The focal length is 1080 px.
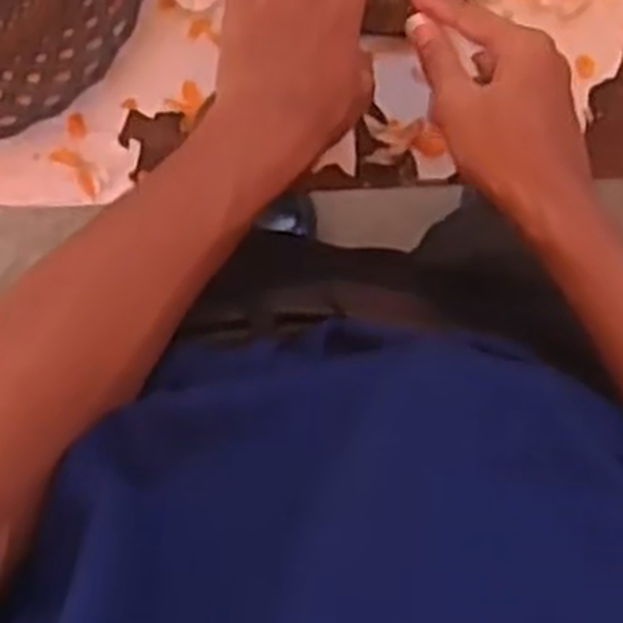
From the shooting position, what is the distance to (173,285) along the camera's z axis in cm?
40.9

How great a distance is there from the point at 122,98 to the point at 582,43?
0.895ft

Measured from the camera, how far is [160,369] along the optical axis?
0.408 meters

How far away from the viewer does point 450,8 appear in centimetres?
54.8

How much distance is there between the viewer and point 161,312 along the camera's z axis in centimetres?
40.0

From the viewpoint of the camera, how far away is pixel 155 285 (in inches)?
15.71

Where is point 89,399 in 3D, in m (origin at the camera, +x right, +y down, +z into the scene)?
(-0.073, 0.028, 0.359)

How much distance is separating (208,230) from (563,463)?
16.2 centimetres

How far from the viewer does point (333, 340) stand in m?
0.421

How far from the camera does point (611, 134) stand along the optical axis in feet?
2.058

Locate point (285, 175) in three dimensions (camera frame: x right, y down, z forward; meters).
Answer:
(-0.012, -0.061, 0.477)

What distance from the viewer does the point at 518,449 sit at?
36.5cm

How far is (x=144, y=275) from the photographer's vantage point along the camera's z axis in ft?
1.304

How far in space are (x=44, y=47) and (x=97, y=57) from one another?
0.036 m

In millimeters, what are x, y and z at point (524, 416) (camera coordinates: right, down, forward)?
(74, 36, 383)
